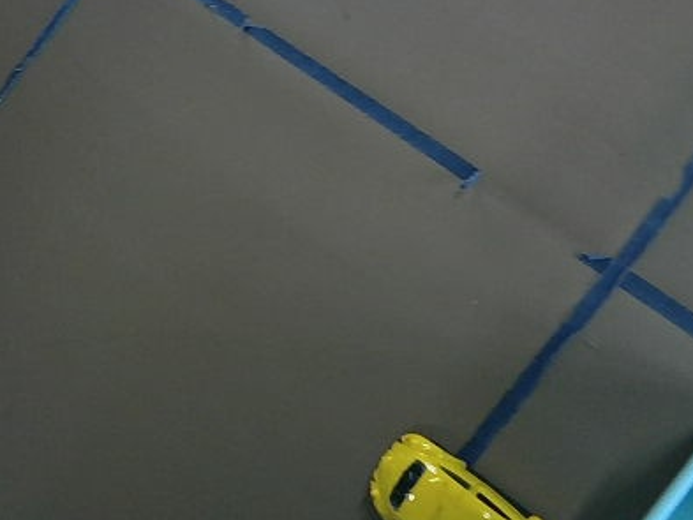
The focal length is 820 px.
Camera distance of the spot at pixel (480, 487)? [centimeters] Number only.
39
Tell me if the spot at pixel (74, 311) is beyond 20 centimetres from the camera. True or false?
true
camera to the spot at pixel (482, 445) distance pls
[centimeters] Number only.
42
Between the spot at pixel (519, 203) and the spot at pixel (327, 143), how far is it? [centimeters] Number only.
12
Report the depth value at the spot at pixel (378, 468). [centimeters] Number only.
42
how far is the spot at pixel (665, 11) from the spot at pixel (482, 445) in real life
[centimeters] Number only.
25
